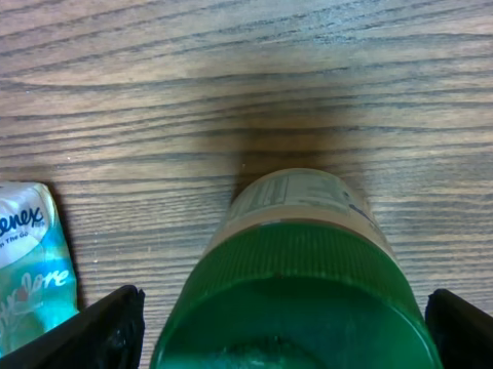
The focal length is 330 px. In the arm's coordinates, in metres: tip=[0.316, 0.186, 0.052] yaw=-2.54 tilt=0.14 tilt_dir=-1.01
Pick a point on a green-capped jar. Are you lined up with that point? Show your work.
Green-capped jar: pixel (298, 301)
Where the gripper would land: (293, 223)
Error right in the image ≈ 0.001 m
Error up in the image ≈ 0.019 m (measured in the arm's xy plane; from this camera angle, the point appears below the landing spot)
Image right, in the arm's axes = (cos(yaw), sin(yaw)) = (cos(-2.54), sin(-2.54)) = (-0.824, -0.566)
Image up, in the arm's axes = (-sin(yaw), cos(yaw)) = (0.566, -0.824)
Move = error right × image right + error up × image up = 0.001 × (-0.824, -0.566) + 0.019 × (0.566, -0.824) = (0.010, -0.016) m
Goal = tip + move = (0.316, 0.186) + (0.010, -0.016) = (0.326, 0.170) m
Length of the move = √(0.010² + (-0.016)²) = 0.019 m
Lined up (within 0.02 m)? 0.019 < 0.02, so yes
